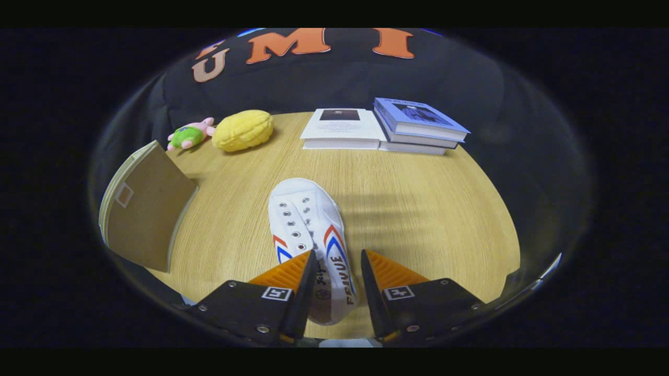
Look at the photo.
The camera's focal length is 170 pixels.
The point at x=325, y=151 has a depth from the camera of 34.4 cm.
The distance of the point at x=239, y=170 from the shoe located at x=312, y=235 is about 24.8 cm.
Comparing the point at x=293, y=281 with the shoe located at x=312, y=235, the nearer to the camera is the point at x=293, y=281.
